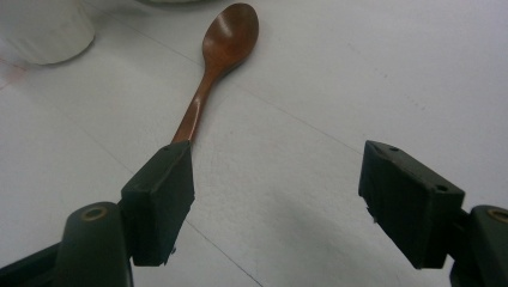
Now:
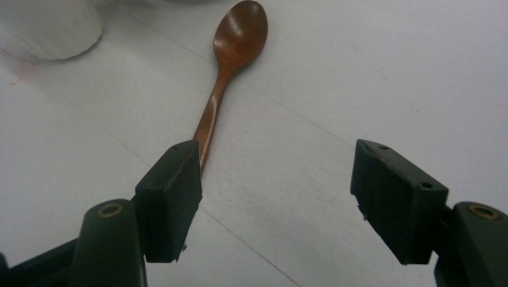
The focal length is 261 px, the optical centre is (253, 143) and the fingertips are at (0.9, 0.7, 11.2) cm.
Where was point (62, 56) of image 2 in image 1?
[52, 61]
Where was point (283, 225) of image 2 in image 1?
[268, 233]
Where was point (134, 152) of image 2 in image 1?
[112, 154]
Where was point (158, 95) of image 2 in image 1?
[143, 96]
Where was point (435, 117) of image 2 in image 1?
[442, 115]
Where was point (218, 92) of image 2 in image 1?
[203, 91]
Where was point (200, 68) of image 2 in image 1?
[188, 70]
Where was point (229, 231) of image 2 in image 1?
[207, 239]
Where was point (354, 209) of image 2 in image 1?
[351, 216]
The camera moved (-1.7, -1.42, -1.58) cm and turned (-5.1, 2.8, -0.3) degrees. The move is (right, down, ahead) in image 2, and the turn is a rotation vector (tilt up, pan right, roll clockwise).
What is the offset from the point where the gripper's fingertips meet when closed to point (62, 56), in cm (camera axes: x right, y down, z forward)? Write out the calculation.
Match in image 1: (52, 61)
Lens distortion: small
Without the rotation = (52, 61) rotated by (5.1, -2.8, 0.3) degrees = (24, 29)
Disparity in x = 24 − 62 = -38 px
Pixels from centre = 24 − 253 = -229 px
Depth = (focal length × move right − pixels from centre × move ahead) / disparity = (261 × (-1.7) − (-229) × (-1.58)) / (-38) = (-443.7 − 361.82) / (-38) = -805.52 / (-38) = 21.2 cm
Right of the camera = (x − centre x) × depth / focal length = (62 − 253) × 21.2 / 261 = -15.5 cm
Down from the camera = (y − centre y) × depth / focal length = (56 − 143) × 21.2 / 261 = -7.1 cm
From the fingertips = (right, down, depth) − fingertips = (-15.5, -7.1, 21.2) − (0.9, 0.7, 11.2) = (-16.4, -7.8, 10.0) cm
Is that point where the fingertips would close? no
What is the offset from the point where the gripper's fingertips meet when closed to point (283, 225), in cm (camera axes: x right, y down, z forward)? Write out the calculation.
Match in image 1: (268, 233)
Lens distortion: small
Without the rotation = (268, 233) rotated by (5.1, -2.8, 0.3) degrees = (255, 208)
Disparity in x = 255 − 283 = -28 px
Pixels from centre = 255 − 253 = 2 px
Depth = (focal length × move right − pixels from centre × move ahead) / disparity = (261 × (-1.7) − 2 × (-1.58)) / (-28) = (-443.7 − (-3.16)) / (-28) = -440.54 / (-28) = 15.7 cm
Right of the camera = (x − centre x) × depth / focal length = (283 − 253) × 15.7 / 261 = 1.8 cm
Down from the camera = (y − centre y) × depth / focal length = (225 − 143) × 15.7 / 261 = 4.9 cm
From the fingertips = (right, down, depth) − fingertips = (1.8, 4.9, 15.7) − (0.9, 0.7, 11.2) = (0.9, 4.2, 4.5) cm
Is that point where the fingertips would close? no
